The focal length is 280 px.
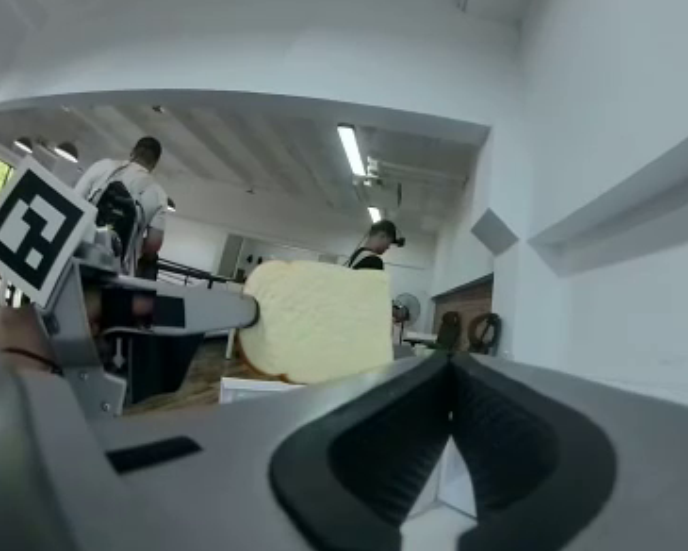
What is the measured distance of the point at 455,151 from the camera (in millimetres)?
3076

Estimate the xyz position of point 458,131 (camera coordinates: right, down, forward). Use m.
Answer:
(0.604, -0.804, 1.354)

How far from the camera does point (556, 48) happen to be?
2.355 ft

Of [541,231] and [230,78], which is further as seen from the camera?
[230,78]

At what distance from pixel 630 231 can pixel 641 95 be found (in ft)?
1.34

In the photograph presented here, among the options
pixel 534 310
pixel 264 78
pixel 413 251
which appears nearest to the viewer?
pixel 534 310

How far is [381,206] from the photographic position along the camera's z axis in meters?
4.91

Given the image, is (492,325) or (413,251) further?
(413,251)

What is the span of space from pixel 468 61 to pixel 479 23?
1.348 feet

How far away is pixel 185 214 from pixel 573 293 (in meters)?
7.24

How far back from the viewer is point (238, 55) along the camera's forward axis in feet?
5.37

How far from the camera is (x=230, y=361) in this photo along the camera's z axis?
406.6 centimetres

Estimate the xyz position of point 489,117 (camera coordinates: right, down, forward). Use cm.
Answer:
(73.0, -83.6, 121.3)

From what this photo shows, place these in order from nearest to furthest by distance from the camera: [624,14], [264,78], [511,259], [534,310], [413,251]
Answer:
[624,14] → [534,310] → [511,259] → [264,78] → [413,251]

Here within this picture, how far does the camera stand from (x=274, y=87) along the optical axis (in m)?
1.53

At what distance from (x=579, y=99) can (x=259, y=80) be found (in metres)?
1.75

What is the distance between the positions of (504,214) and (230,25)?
2344mm

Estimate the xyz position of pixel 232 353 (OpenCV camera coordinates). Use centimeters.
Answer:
(-163.5, 114.0, 437.0)

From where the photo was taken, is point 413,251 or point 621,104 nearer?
point 621,104

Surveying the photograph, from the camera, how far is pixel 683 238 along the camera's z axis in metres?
0.34

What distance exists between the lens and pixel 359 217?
5620 mm

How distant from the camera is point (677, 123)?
0.23 meters

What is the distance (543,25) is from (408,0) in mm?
1051
